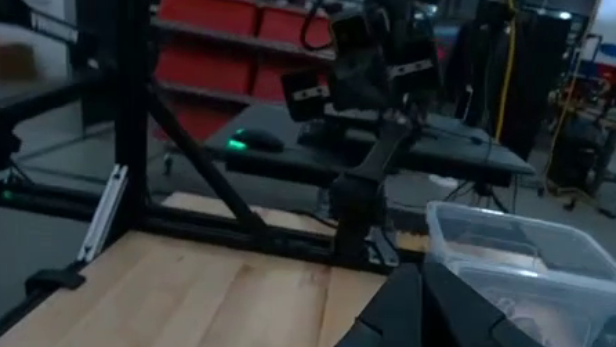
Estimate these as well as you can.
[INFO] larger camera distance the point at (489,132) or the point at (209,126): point at (209,126)
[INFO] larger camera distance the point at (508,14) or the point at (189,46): point at (189,46)
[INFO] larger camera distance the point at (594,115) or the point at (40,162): point at (594,115)
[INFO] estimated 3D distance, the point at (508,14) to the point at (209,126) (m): 1.9
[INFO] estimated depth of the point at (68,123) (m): 3.8
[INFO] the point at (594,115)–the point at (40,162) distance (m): 5.0
